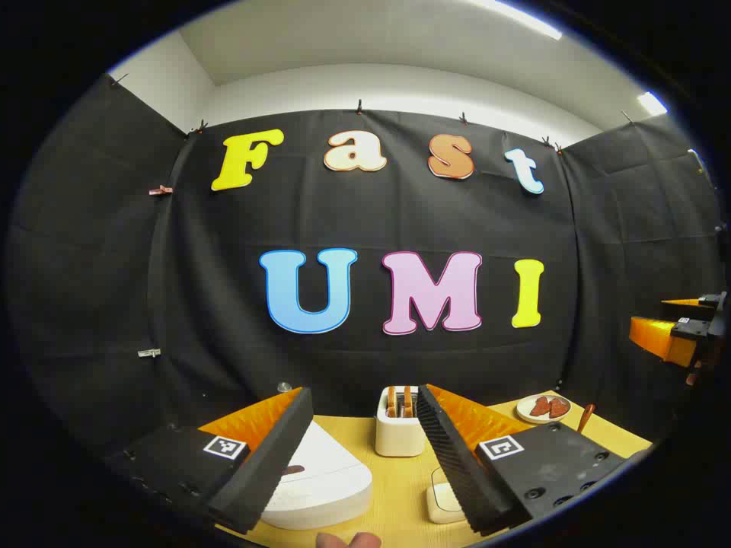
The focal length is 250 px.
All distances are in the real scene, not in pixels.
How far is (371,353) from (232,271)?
1.892 feet

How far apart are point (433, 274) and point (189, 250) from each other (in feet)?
2.973

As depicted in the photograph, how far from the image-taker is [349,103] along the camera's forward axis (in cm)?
84.7

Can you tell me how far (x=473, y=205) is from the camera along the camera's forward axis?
0.812 meters

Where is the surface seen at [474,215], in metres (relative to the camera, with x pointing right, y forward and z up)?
(0.398, 0.809, 0.244)

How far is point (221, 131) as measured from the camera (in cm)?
81.2

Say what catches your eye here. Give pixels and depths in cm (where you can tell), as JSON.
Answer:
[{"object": "small white container", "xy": [443, 498]}, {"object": "small plate", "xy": [544, 409], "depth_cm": 51.4}, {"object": "white toaster", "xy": [399, 426], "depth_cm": 44.3}]

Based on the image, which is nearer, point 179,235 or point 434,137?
point 179,235

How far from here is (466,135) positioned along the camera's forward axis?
2.761 ft

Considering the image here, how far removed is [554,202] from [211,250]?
1.462 m

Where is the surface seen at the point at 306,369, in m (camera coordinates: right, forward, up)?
(-0.198, 0.747, -0.366)

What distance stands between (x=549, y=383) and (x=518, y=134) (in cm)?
136.4

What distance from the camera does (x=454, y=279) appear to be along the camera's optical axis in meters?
0.787

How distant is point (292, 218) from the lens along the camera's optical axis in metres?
0.793

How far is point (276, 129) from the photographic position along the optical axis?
81.7 cm

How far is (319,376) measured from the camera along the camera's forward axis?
746 mm
